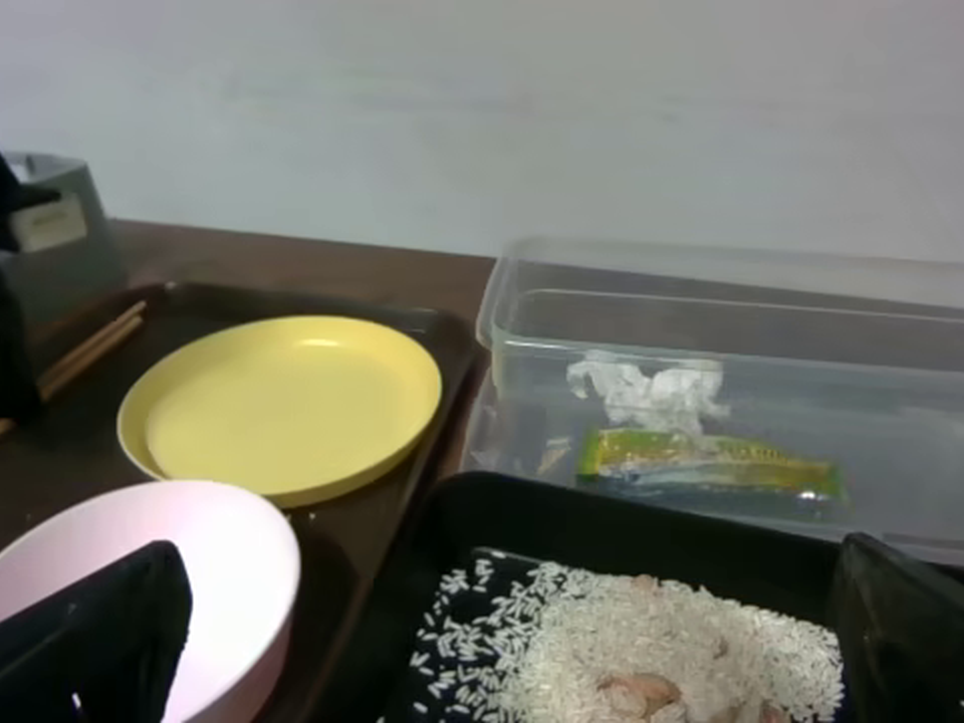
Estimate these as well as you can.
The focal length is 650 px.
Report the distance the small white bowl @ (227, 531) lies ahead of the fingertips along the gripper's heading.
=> Approx. 14.4 centimeters
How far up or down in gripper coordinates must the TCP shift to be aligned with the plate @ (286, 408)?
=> Down by 12.4 centimeters
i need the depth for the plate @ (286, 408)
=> Approx. 40.2 centimeters
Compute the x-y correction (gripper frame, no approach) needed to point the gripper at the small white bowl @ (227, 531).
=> Left by 11.3 centimeters, then down by 10.6 centimeters
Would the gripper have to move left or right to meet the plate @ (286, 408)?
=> Left
